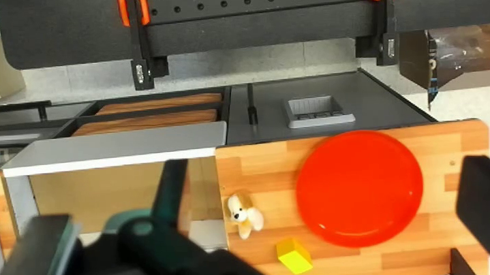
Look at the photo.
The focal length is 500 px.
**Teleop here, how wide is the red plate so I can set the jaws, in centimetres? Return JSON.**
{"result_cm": 18.4}

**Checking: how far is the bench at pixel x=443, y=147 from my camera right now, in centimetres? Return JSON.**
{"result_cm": 71.3}

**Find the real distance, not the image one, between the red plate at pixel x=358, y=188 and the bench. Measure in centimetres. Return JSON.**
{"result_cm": 13.3}

